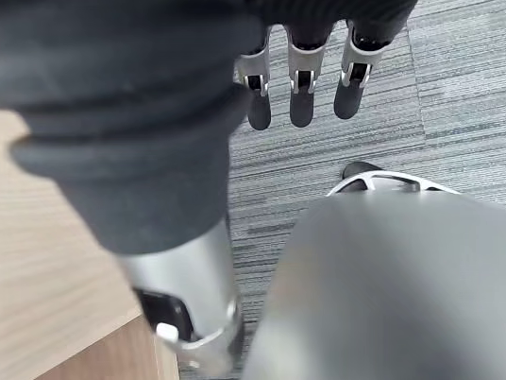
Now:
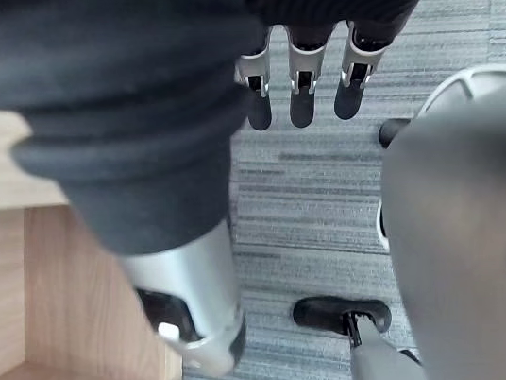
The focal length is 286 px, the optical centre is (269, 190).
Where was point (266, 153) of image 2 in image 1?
[234, 229]
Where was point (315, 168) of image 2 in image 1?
[283, 236]
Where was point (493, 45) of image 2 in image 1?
[423, 98]
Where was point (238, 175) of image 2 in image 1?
hidden
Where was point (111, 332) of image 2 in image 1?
out of view
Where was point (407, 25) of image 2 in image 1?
hidden
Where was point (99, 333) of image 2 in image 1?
out of view
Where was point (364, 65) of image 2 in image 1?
on the gripper
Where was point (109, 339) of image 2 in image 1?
out of view
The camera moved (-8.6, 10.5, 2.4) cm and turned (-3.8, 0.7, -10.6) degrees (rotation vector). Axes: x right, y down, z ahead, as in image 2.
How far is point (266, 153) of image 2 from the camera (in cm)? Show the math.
In image 1: (234, 229)
Lens distortion: small
Corrected for the turn = (234, 229) rotated by (3.8, -0.7, 10.6) degrees = (226, 203)
Disparity in y = 203 - 153 = 50 px
Pixels from centre = 203 - 190 = 13 px
Depth = (focal length * move down - pixels from centre * move ahead) / disparity = (286 * 10.5 - 13 * 2.4) / 50 = (3003 - 31.2) / 50 = 2971.8 / 50 = 59.4 cm
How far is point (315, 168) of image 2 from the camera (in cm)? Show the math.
In image 1: (283, 236)
Lens distortion: small
Corrected for the turn = (283, 236) rotated by (3.8, -0.7, 10.6) degrees = (273, 218)
Disparity in y = 218 - 168 = 50 px
Pixels from centre = 218 - 190 = 28 px
Depth = (focal length * move down - pixels from centre * move ahead) / disparity = (286 * 10.5 - 28 * 2.4) / 50 = (3003 - 67.2) / 50 = 2935.8 / 50 = 58.7 cm
